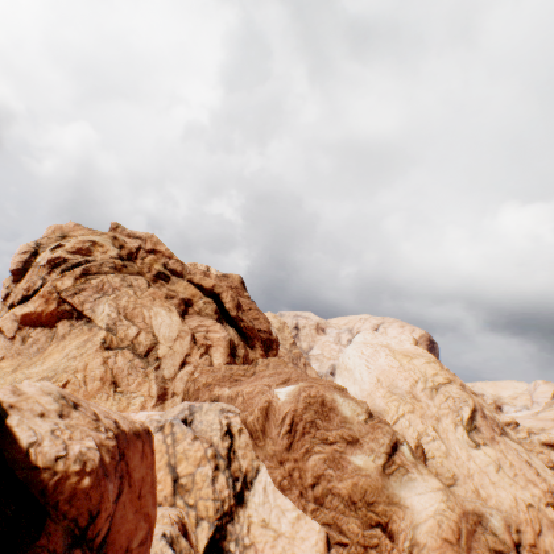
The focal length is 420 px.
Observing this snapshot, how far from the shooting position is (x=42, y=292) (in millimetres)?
36995

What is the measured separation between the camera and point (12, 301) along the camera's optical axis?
38637 mm

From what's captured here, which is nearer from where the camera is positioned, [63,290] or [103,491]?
[103,491]

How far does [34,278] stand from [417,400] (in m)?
36.1

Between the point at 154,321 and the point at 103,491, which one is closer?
the point at 103,491

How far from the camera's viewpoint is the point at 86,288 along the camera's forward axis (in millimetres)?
38811

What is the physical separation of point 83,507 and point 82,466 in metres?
0.61

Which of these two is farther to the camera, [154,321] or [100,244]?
[100,244]

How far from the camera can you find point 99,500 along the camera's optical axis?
22.7 feet

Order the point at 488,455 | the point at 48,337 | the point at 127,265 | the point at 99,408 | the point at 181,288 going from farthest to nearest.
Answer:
1. the point at 181,288
2. the point at 127,265
3. the point at 48,337
4. the point at 488,455
5. the point at 99,408

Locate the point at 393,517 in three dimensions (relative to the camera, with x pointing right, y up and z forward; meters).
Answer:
(6.86, -14.51, 26.37)

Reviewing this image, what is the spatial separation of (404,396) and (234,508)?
17595 mm

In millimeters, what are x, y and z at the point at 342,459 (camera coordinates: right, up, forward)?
(4052, -11796, 27849)

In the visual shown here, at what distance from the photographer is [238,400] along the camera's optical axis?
31.7 meters

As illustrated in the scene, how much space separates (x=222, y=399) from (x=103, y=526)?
26476mm

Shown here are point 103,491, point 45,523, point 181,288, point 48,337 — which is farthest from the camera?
point 181,288

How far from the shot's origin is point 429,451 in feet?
109

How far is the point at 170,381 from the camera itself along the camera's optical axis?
3763cm

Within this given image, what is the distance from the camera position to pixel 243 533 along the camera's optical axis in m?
24.9

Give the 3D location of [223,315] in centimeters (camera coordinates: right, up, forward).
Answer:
(-656, -474, 4997)

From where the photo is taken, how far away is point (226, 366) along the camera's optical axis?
40.8 metres

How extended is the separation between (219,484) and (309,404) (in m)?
7.93

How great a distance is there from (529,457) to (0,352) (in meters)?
46.1
